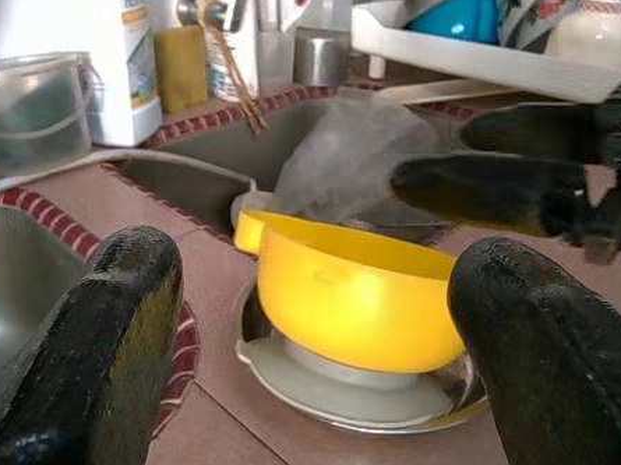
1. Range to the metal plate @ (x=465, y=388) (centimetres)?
About 26.8 centimeters from the camera.
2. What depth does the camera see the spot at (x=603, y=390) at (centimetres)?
The spot at (x=603, y=390) sits about 6.4 centimeters away.
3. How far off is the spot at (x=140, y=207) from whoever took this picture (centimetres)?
Close to 45.7 centimeters.
